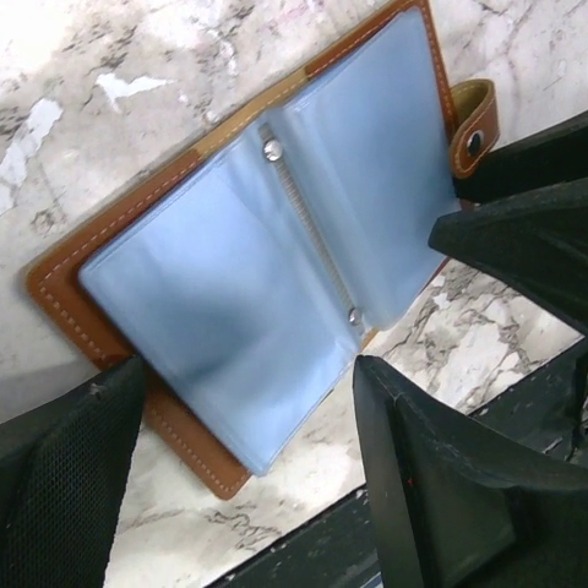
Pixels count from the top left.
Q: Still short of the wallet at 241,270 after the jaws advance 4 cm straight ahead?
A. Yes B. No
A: B
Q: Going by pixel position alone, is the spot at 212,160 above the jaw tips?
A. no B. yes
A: B
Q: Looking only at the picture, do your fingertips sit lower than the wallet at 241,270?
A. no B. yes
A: B
